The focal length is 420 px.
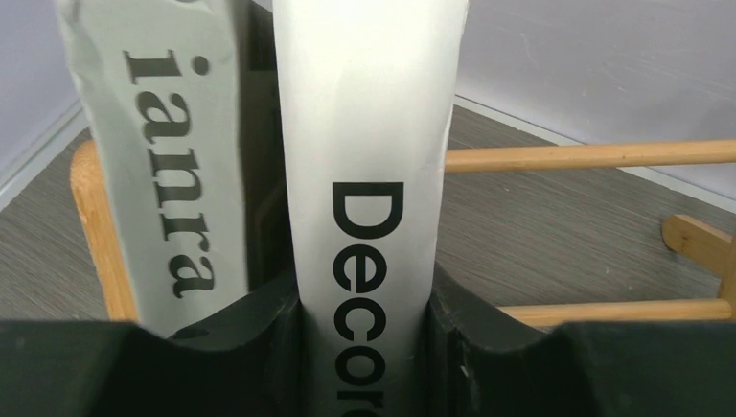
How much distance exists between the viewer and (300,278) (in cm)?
9.7

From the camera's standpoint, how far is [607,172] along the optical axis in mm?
389

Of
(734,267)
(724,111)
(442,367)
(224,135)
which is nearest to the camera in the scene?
(442,367)

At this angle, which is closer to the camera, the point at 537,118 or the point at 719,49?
the point at 719,49

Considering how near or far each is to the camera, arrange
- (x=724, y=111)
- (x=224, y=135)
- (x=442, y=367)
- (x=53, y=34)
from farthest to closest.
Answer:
(x=53, y=34)
(x=724, y=111)
(x=224, y=135)
(x=442, y=367)

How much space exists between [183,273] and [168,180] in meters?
0.027

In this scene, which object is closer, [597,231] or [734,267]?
[734,267]

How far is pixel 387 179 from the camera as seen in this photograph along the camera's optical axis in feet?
0.278

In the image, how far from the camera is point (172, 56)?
9.7 cm

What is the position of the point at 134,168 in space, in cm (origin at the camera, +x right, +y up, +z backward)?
(-6.0, 1.0, -10.7)

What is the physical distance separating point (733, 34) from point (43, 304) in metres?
0.577

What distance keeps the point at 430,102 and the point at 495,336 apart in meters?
0.046

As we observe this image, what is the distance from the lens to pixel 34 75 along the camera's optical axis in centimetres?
46.3

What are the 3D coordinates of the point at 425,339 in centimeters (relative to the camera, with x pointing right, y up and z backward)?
(1.4, -3.2, -10.0)

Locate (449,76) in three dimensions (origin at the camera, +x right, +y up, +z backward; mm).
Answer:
(17, 27, -84)

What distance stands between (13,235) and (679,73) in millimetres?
598

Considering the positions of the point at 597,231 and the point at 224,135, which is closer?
the point at 224,135

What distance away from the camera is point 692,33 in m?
0.290

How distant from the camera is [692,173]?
37.6 cm

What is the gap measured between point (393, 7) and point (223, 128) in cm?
5.3

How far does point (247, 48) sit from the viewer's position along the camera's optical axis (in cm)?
10.2

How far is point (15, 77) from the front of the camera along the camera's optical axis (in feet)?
1.466

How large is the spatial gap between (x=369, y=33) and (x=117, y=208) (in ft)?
0.268
